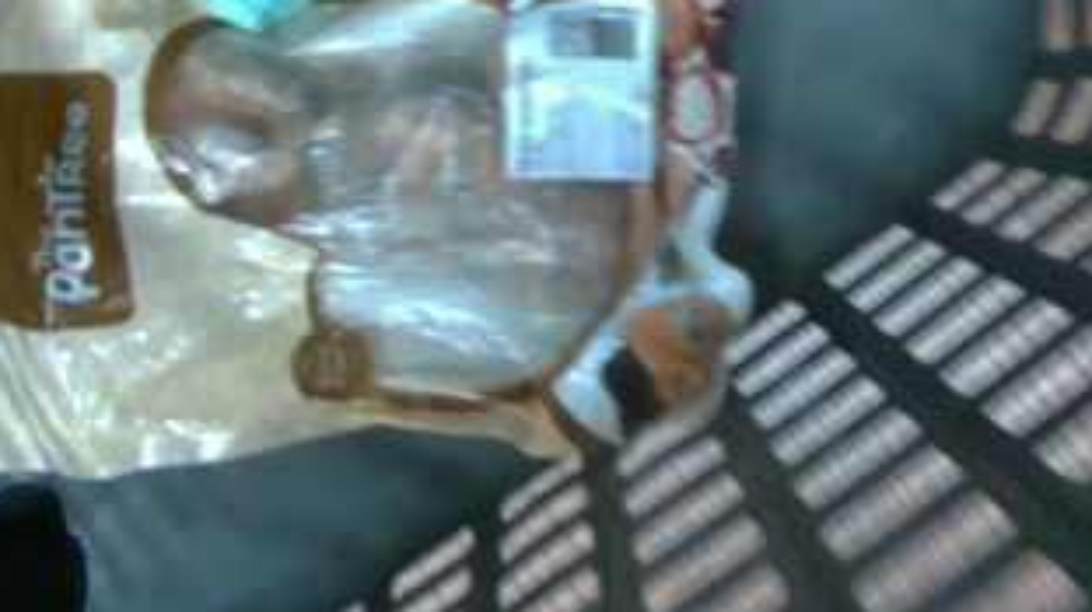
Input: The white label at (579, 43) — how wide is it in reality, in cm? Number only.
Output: 3.9
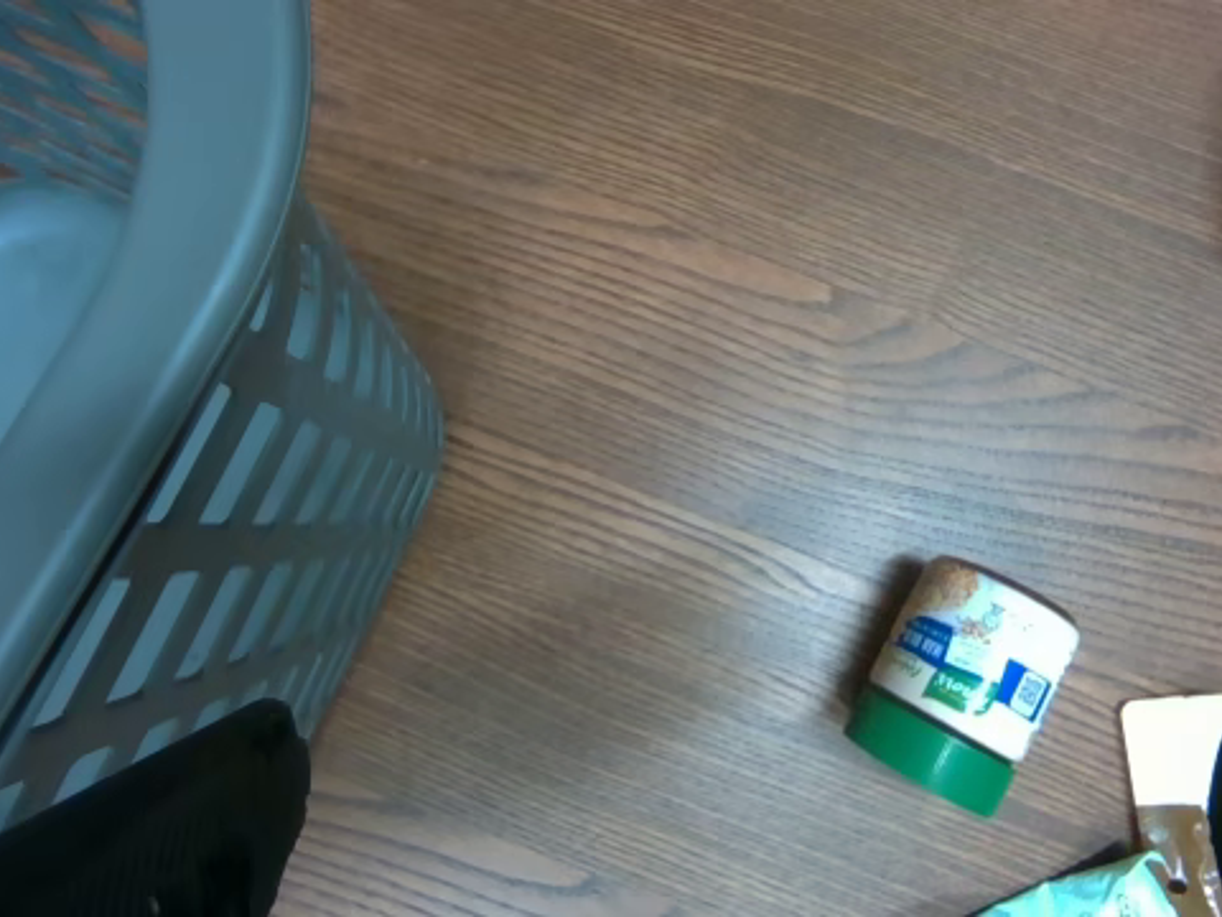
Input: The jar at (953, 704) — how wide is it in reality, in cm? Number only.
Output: 6.2
